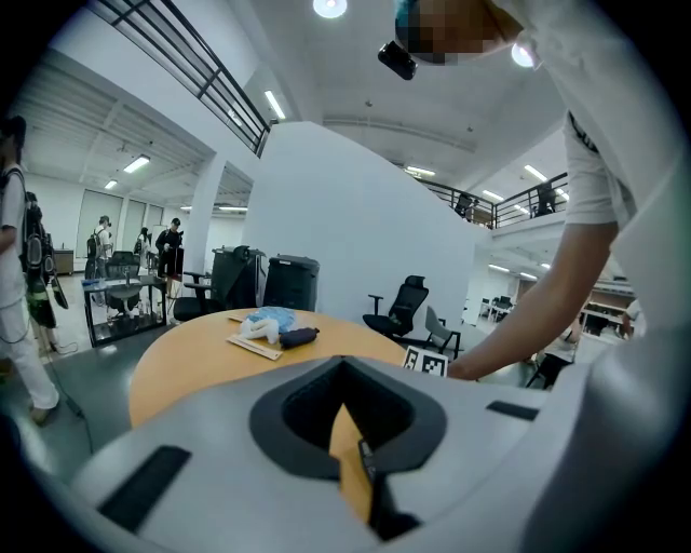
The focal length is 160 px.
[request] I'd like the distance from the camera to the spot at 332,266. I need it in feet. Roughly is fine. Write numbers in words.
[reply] eight feet
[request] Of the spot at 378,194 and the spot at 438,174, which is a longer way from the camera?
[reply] the spot at 438,174
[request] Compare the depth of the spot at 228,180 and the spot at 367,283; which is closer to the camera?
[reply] the spot at 367,283
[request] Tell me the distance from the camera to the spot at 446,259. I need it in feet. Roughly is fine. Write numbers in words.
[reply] seven feet
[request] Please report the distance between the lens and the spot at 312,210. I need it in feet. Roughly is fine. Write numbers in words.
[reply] eight feet
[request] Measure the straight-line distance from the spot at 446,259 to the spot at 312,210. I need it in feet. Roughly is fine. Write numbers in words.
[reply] seven feet
